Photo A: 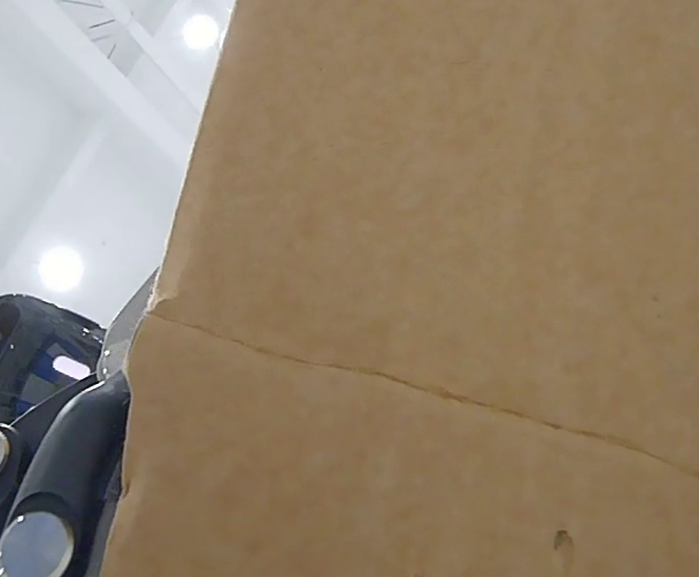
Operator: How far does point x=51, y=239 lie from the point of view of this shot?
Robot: About 3405 mm
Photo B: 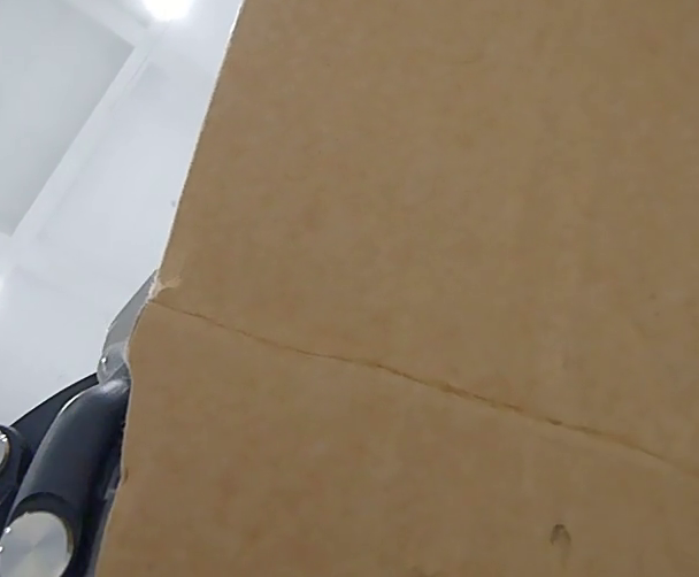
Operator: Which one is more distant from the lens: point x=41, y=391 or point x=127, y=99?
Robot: Point x=41, y=391
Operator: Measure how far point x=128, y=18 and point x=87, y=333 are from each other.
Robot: About 2278 mm
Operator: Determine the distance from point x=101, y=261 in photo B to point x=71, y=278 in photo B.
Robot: About 243 mm
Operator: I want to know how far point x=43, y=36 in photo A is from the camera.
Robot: About 2901 mm
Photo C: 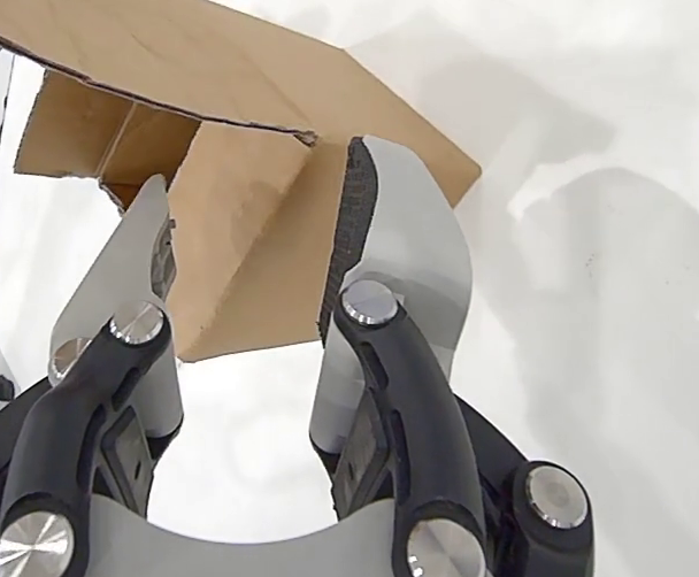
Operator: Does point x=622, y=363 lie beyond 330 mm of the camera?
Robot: No
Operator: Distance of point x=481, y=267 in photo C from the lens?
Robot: About 186 mm
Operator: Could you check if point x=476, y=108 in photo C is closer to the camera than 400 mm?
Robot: Yes
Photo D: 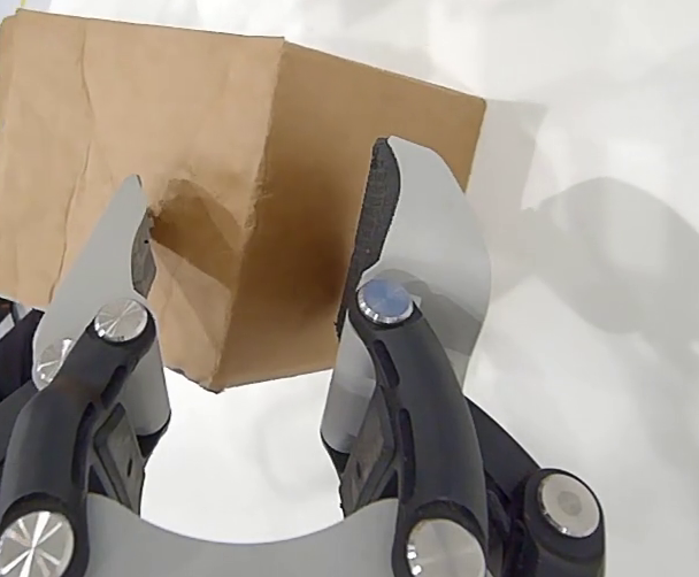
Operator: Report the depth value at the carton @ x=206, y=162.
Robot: About 113 mm
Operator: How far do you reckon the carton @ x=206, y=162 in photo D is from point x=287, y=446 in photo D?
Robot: About 152 mm
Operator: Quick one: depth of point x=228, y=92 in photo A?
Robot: About 59 mm
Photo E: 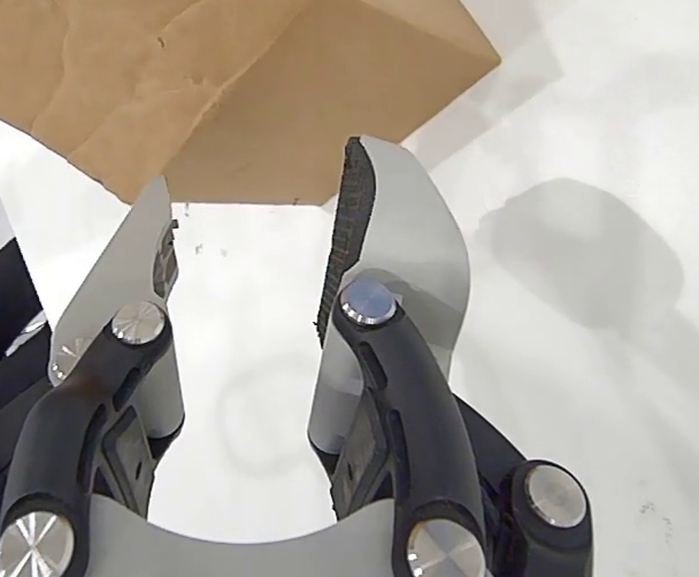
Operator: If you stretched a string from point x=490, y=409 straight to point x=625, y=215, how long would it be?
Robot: About 65 mm
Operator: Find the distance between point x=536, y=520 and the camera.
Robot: About 77 mm
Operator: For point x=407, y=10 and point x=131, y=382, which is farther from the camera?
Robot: Point x=407, y=10
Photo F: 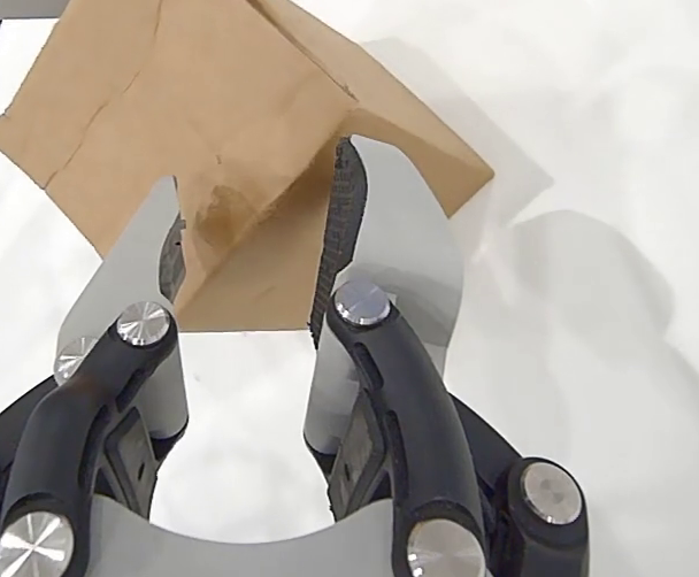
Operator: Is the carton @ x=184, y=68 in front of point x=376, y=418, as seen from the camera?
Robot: No
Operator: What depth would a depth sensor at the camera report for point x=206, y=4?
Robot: About 124 mm
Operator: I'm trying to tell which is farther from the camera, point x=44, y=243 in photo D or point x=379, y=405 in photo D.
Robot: Point x=44, y=243 in photo D
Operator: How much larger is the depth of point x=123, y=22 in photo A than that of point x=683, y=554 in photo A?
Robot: About 3178 mm
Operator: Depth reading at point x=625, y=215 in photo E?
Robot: About 142 mm
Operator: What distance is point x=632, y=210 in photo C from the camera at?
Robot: About 156 mm
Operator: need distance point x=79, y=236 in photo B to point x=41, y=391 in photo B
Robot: About 1265 mm
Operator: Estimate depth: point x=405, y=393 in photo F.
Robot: About 81 mm
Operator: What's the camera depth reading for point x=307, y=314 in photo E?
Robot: About 211 mm
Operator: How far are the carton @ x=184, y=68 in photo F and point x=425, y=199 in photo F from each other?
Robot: About 72 mm
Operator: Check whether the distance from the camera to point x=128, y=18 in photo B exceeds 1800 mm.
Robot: Yes
